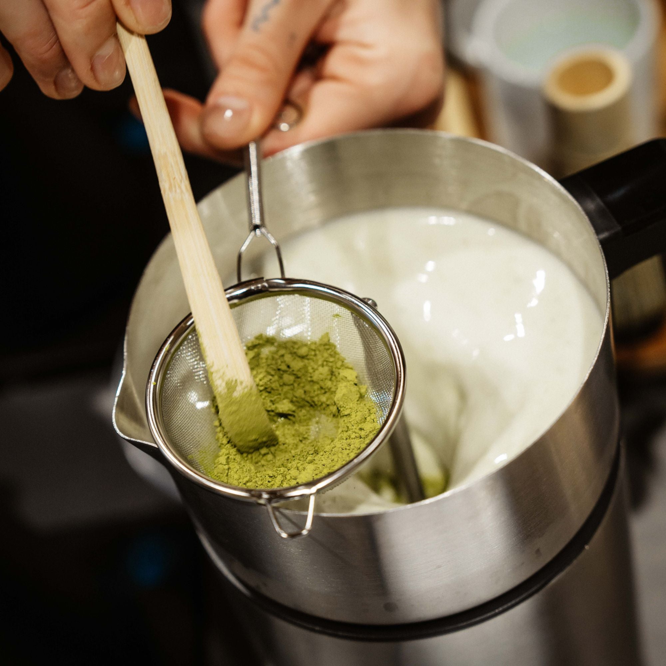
How far off is the fine mesh sieve at pixel (279, 322) from whoever took this picture in cm?
38.3
What depth would a depth sensor at the camera report for the bamboo scoop at pixel (197, 263) in cm?
34.2
The strainer rim at pixel (253, 293) is how far from the camera in cm?
37.3
